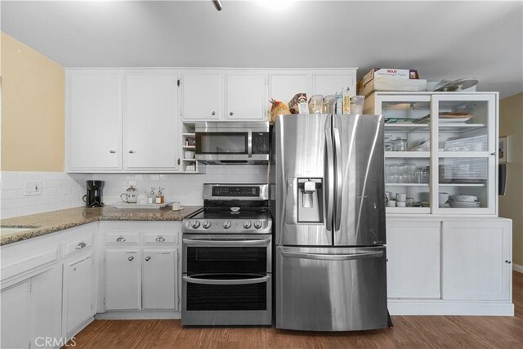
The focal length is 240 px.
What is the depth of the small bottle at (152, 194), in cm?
270.3
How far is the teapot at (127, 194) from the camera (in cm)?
268.2
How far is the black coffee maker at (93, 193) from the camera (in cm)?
260.7
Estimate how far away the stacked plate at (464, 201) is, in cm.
232.0
